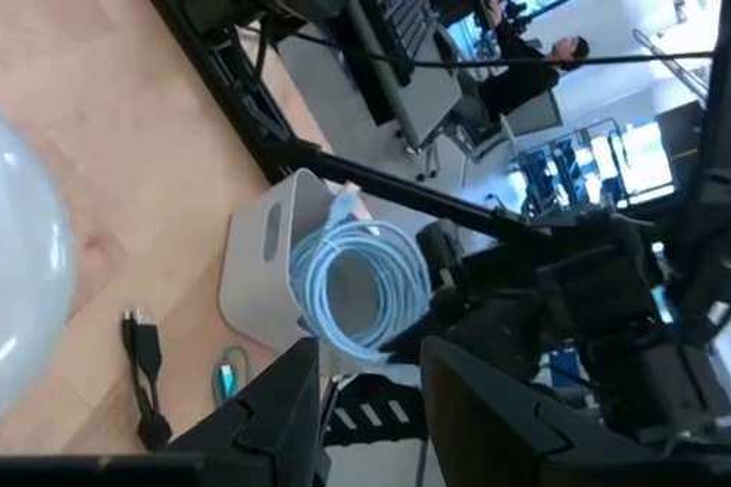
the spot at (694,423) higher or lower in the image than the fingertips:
lower
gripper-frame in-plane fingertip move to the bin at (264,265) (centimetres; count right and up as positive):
-5.9, -7.1
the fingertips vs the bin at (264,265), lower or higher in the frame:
lower
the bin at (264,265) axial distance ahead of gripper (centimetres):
26.0
